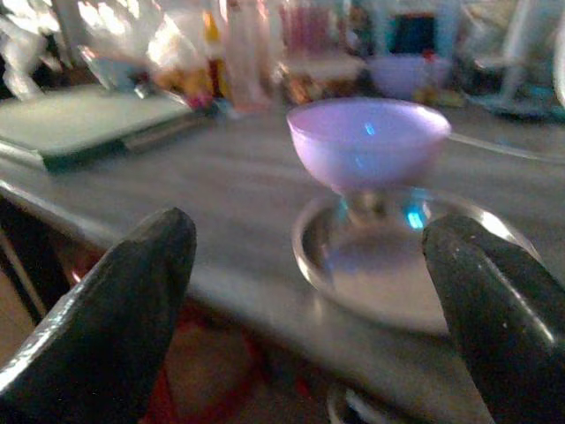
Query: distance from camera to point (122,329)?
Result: 6.2 cm
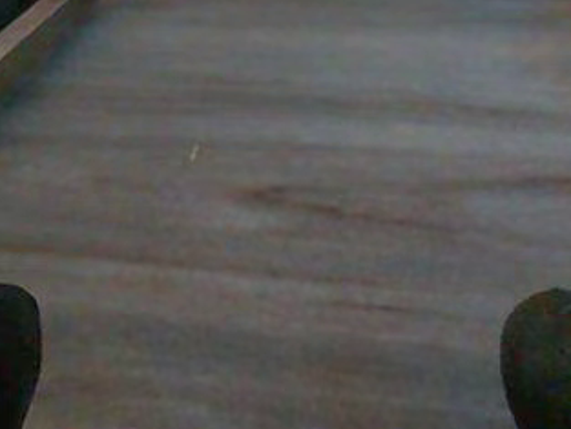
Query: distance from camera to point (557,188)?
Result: 23.2 cm
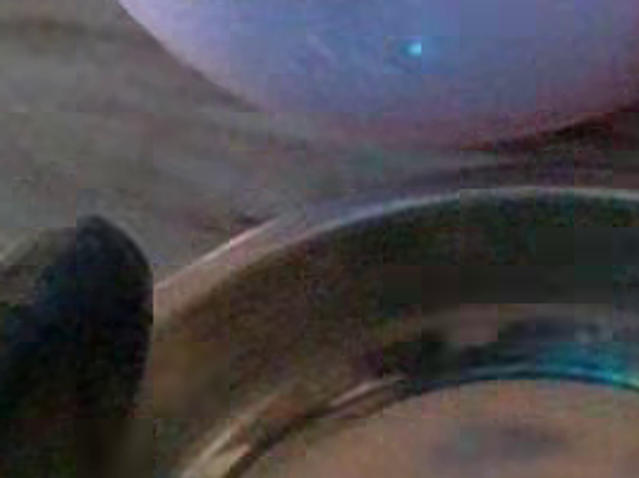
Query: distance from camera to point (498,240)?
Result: 12.8 cm
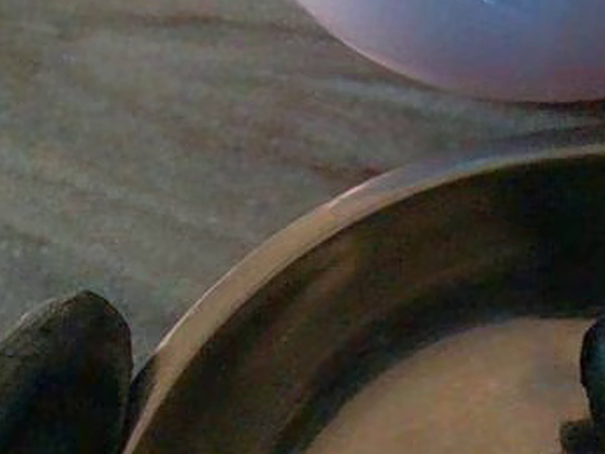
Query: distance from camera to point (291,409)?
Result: 10.9 cm
